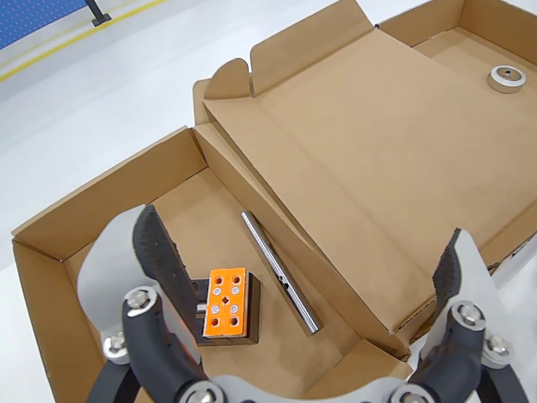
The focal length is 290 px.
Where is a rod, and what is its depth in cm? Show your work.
Location: (282, 274)
Endpoints: (244, 210), (317, 332)
Size in the image = √((317 − 244)² + (332 − 210)²) = 142 px
Real size ≈ 15.2 cm
Depth = focal length × real size ÷ size in the image = 290 × 15.2 ÷ 142 = 31.0 cm
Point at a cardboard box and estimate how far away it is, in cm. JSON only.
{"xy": [398, 158], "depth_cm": 28.9}
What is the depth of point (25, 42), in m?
2.01
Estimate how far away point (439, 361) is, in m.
0.07
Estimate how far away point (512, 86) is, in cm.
39.2
